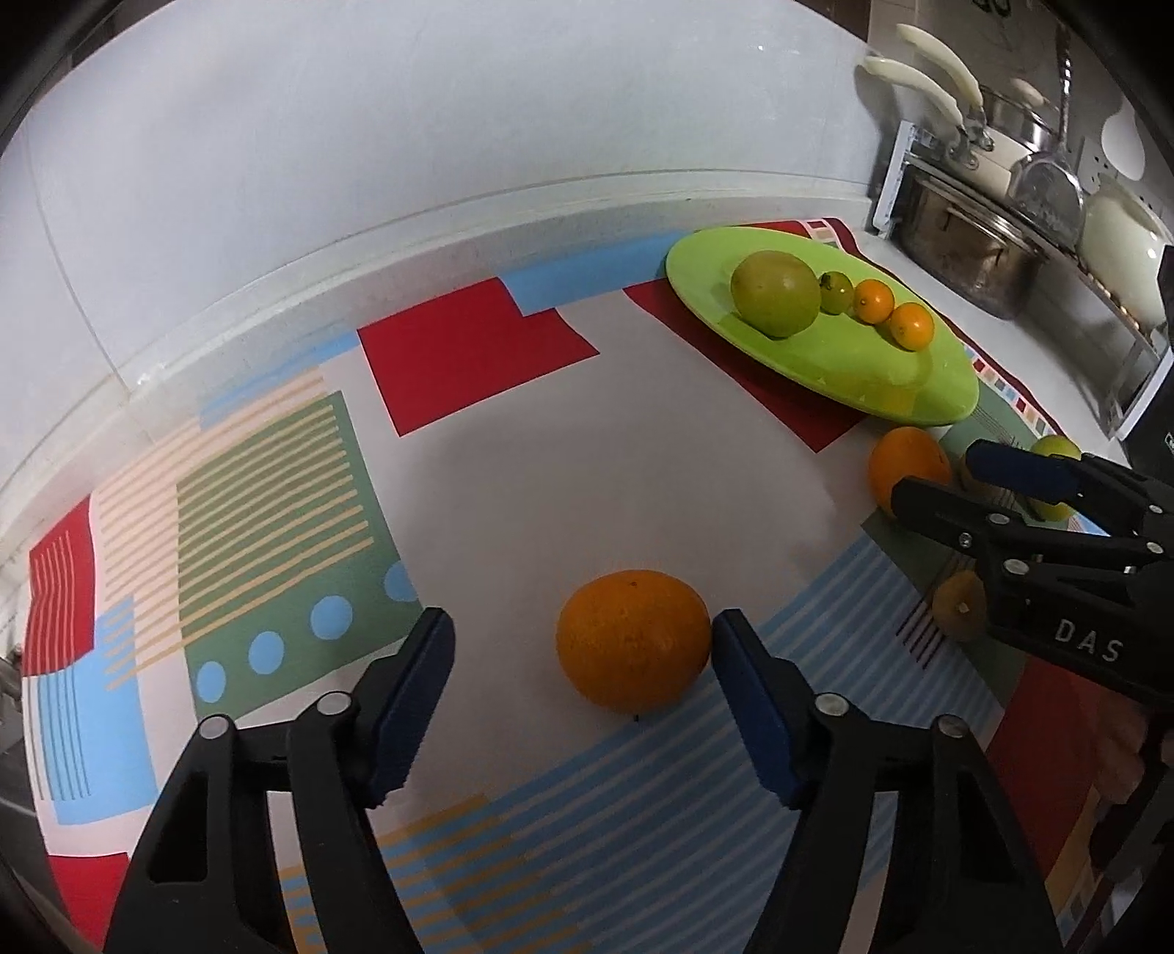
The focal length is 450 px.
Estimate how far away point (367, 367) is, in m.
0.204
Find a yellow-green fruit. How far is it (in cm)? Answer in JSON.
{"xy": [772, 286], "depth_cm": 19.3}
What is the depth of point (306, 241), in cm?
17.7
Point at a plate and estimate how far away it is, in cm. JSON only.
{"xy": [845, 359], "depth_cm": 21.9}
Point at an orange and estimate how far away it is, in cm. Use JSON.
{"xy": [633, 630], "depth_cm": 10.1}
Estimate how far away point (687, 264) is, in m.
0.245
